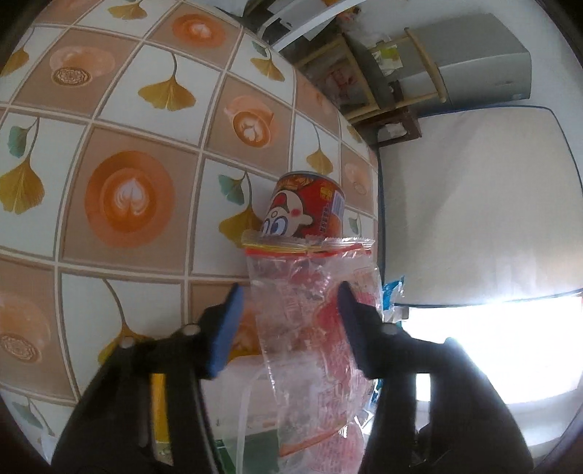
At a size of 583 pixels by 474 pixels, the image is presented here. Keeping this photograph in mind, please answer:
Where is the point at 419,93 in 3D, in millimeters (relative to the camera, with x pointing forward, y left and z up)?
(1303, -1007, 1098)

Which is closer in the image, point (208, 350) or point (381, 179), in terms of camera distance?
point (208, 350)

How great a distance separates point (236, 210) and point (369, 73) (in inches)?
38.30

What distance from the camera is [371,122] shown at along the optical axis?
117.9cm

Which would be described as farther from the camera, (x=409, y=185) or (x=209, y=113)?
(x=409, y=185)

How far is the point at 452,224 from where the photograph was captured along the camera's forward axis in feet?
3.994

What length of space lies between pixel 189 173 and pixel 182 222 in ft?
0.119

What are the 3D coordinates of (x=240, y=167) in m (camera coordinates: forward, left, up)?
(0.179, 0.043, 0.054)

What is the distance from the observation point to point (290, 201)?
0.510ft

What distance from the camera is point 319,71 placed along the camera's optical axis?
1.057m

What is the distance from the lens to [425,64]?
2.510 feet

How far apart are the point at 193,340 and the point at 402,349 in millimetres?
77

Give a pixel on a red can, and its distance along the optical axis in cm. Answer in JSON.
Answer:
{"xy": [310, 209], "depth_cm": 15.1}

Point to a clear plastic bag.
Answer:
(310, 328)

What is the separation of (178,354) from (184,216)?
102 millimetres

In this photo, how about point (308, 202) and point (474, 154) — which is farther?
point (474, 154)

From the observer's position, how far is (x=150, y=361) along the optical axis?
0.198 ft

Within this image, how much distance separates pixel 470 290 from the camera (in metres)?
1.078

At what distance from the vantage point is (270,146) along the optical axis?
0.671 ft
